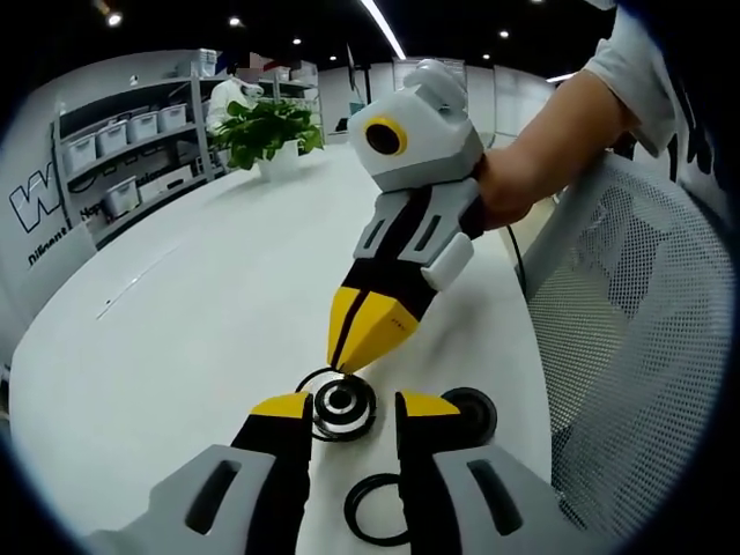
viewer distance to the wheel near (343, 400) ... 5.2 inches
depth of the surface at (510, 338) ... 7.1 inches
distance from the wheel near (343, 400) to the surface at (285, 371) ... 2.4 inches
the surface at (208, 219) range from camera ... 19.3 inches
